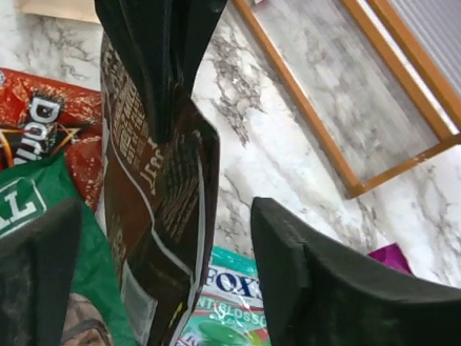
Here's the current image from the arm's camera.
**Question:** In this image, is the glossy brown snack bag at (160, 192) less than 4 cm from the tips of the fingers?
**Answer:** nope

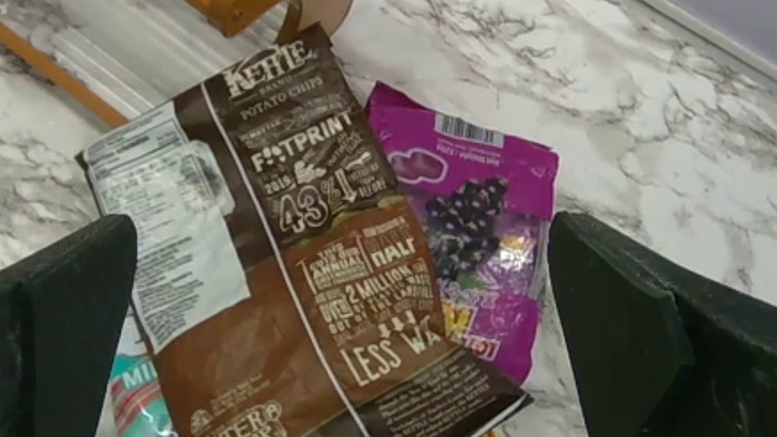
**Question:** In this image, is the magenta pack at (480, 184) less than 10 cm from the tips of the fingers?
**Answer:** nope

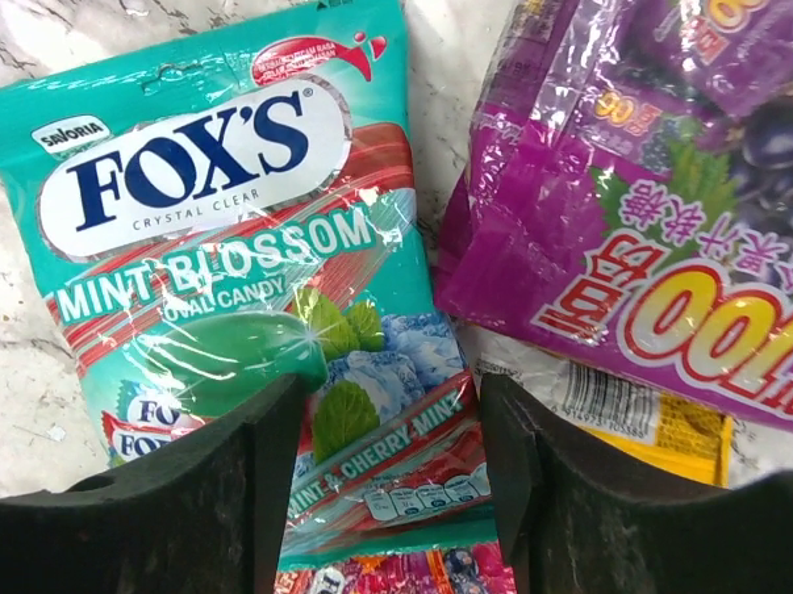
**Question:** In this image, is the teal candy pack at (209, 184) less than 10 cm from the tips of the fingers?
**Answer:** yep

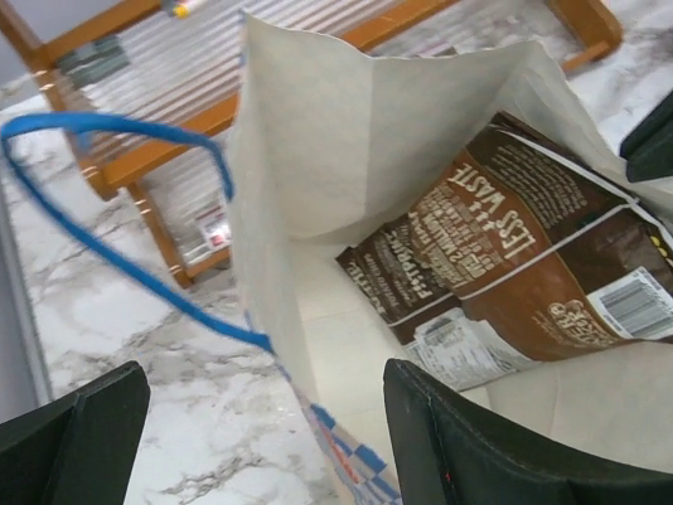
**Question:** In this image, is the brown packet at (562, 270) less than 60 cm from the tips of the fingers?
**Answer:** yep

